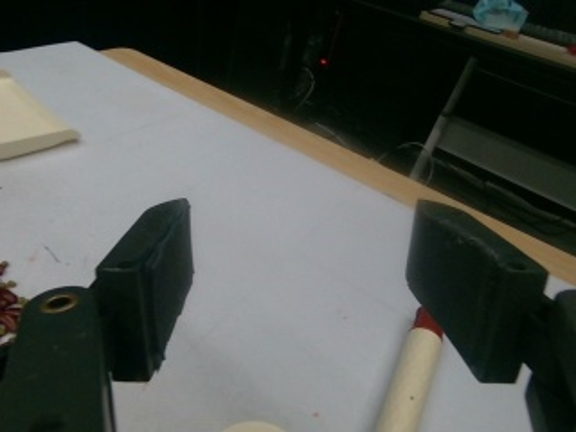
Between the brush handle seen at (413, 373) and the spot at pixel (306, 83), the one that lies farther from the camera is the spot at pixel (306, 83).
